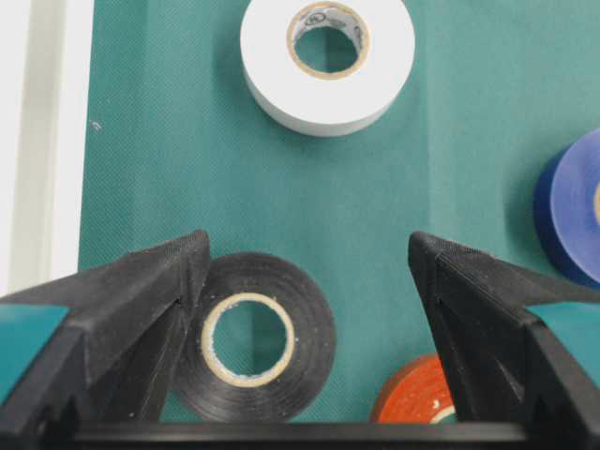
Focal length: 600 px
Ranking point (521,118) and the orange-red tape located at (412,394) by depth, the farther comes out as point (521,118).
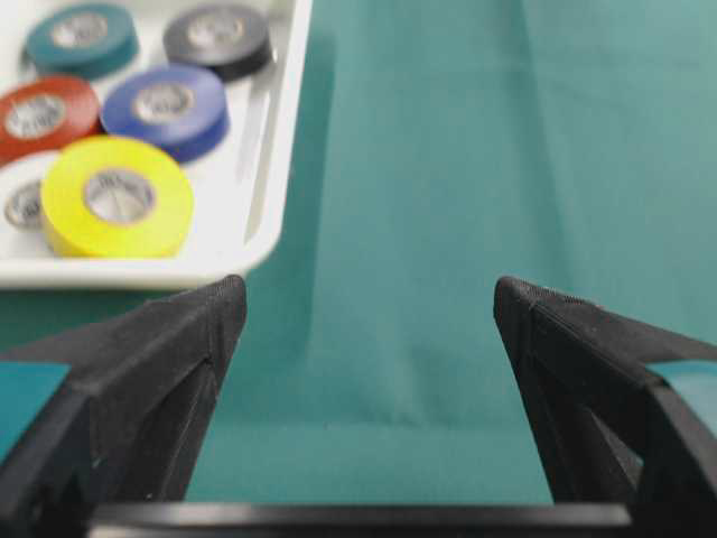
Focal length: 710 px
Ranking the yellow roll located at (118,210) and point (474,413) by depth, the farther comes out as the yellow roll located at (118,210).
